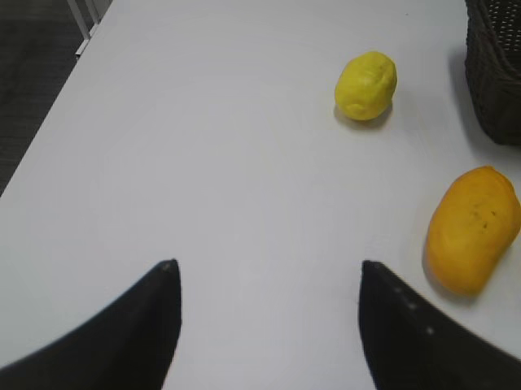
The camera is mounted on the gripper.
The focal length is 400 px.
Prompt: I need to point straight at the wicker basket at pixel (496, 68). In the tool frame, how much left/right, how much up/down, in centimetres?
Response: Right: 21.8 centimetres, up: 4.1 centimetres

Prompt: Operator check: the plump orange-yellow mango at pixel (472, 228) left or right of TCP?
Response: Right

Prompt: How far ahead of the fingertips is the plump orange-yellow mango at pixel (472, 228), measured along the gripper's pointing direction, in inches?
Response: About 7.8 inches

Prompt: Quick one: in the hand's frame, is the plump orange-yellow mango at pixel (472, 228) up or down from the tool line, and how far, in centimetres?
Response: Down: 7.9 centimetres

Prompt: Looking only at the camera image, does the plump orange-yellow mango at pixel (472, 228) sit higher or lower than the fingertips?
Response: Higher

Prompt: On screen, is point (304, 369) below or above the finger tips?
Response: Below

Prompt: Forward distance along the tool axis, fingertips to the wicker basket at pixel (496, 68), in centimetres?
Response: About 29.7 centimetres

